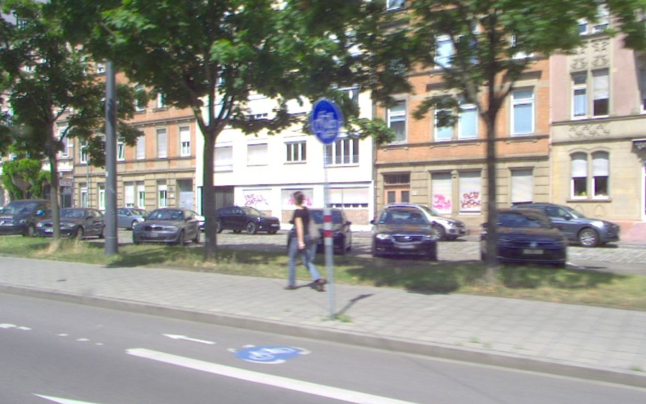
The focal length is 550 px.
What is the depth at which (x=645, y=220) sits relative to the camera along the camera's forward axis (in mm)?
22351

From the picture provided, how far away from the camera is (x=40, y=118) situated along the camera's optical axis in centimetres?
1791

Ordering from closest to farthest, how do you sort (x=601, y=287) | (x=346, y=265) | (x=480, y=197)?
1. (x=601, y=287)
2. (x=346, y=265)
3. (x=480, y=197)

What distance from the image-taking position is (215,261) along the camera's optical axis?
13103 millimetres

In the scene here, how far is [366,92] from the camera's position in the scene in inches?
422

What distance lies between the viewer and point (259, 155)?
114ft

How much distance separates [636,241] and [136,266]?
19.7 meters

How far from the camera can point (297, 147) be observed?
117 feet

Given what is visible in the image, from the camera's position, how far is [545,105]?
24859 mm

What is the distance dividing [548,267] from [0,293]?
1177cm

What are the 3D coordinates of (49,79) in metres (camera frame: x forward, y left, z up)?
(18.26, 8.73, 3.78)

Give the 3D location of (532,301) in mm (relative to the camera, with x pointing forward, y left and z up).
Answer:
(8126, -3199, -1472)

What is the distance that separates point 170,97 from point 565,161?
18246 mm

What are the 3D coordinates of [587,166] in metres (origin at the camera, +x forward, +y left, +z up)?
(23.83, -11.93, 1.53)

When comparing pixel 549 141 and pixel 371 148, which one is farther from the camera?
pixel 371 148

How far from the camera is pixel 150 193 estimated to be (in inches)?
1600

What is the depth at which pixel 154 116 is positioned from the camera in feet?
133

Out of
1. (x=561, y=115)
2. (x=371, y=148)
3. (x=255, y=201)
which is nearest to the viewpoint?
(x=561, y=115)

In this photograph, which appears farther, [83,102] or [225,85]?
[83,102]

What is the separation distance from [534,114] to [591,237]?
743 cm

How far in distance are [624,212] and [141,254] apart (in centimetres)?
1938

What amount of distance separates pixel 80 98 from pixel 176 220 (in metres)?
5.14

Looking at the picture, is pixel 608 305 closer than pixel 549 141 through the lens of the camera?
Yes
